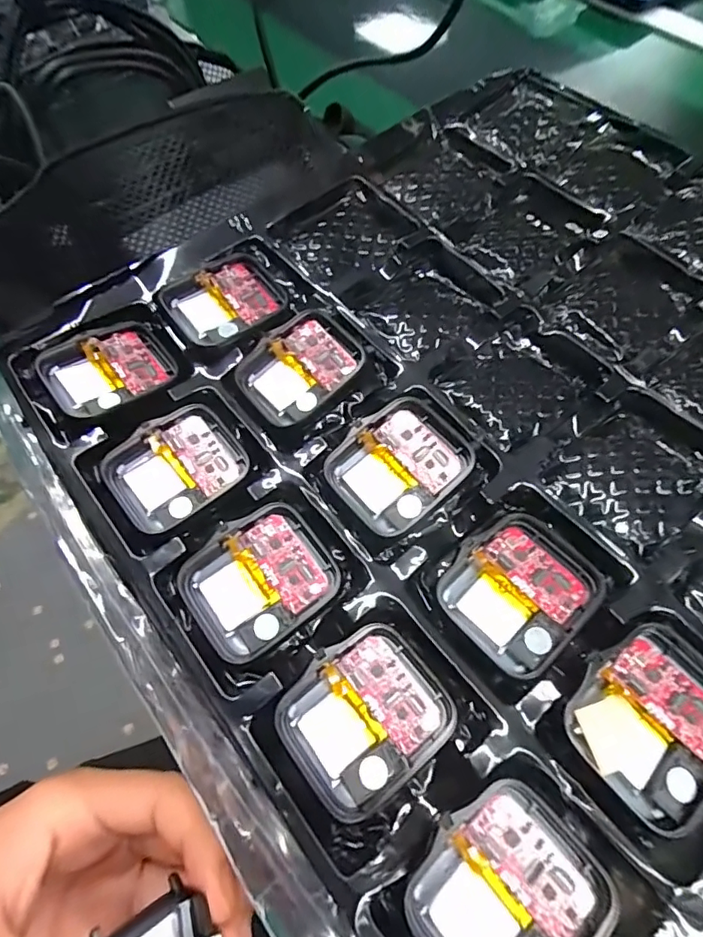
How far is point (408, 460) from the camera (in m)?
0.163
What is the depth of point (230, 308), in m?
0.197
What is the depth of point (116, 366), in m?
0.182
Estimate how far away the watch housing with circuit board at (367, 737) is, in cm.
13.9
